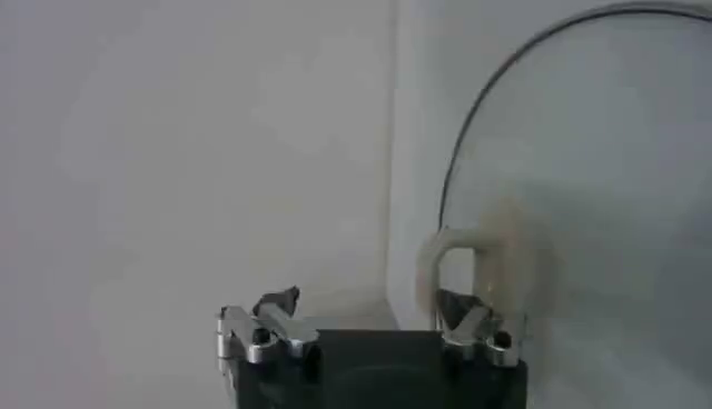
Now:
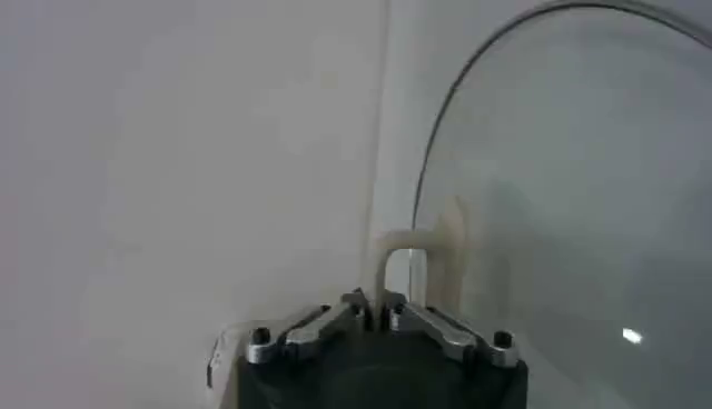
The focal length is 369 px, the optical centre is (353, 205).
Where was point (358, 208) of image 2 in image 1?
[378, 209]
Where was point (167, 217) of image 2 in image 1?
[188, 222]
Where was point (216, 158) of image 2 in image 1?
[235, 163]
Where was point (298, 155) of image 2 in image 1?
[317, 157]
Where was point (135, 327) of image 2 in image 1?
[158, 333]
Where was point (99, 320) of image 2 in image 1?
[123, 327]
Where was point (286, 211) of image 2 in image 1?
[305, 214]
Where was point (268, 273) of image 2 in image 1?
[289, 277]
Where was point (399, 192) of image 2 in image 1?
[422, 192]
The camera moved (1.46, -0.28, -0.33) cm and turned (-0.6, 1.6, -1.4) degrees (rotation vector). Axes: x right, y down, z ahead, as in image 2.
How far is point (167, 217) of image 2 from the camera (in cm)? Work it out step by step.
Same point in image 1: (188, 222)
Lens distortion: small
With the camera's turn undone = (188, 222) rotated by (0.6, -1.6, 1.4) degrees = (175, 214)
Disparity in x = 175 - 167 = 8 px, too small to triangulate
Estimated depth ≈ 54.4 cm
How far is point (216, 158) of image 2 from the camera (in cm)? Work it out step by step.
Same point in image 1: (235, 163)
Lens distortion: small
With the camera's turn undone = (235, 163) rotated by (0.6, -1.6, 1.4) degrees = (225, 156)
Disparity in x = 225 - 216 = 9 px, too small to triangulate
Estimated depth ≈ 53.0 cm
